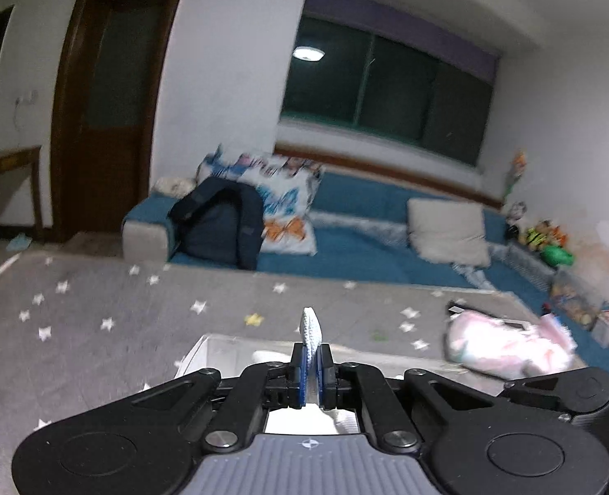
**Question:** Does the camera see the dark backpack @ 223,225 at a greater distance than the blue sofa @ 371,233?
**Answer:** nope

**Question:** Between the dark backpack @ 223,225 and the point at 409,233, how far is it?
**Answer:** 1.25 meters

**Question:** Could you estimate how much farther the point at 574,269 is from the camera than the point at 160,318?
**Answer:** 1.11 meters

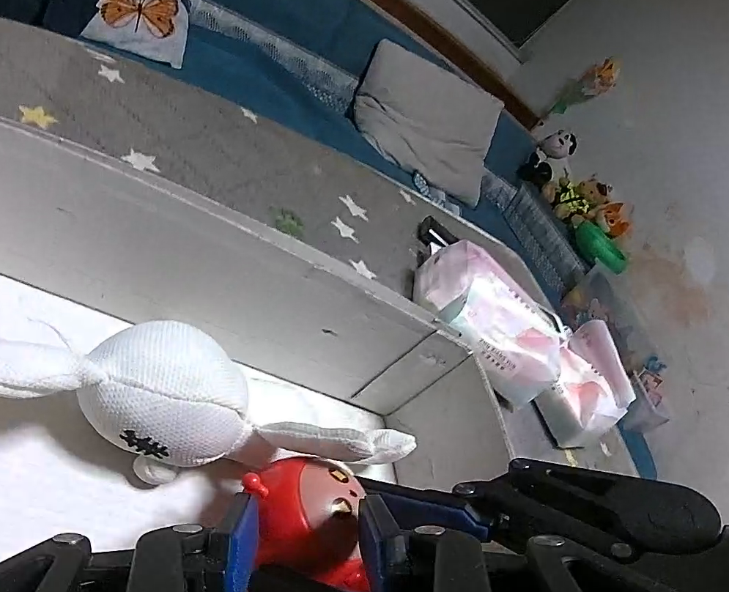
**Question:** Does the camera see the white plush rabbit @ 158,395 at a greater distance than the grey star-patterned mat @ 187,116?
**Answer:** nope

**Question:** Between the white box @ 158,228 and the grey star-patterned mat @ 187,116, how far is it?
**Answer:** 0.24 meters

